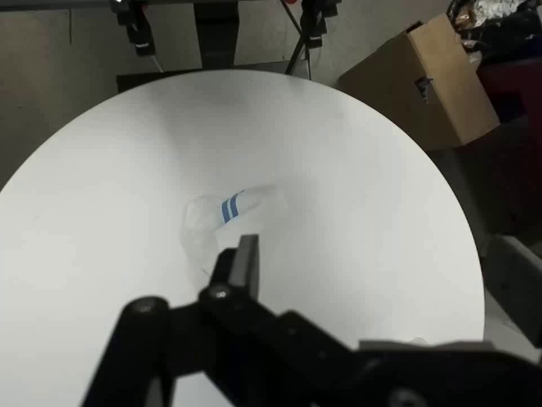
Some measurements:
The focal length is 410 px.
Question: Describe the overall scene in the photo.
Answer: A round white table fills most of the view, with a translucent whitish item marked with blue stripes lying on it. Dark gripper parts reach in from the bottom edge. A brown cardboard box and some clutter sit beyond the table at the upper right.

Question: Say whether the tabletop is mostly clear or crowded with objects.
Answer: Mostly clear

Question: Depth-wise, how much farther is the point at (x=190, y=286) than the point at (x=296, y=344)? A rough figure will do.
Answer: Around 61 centimetres.

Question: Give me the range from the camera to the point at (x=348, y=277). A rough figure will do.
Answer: Around 72 centimetres.

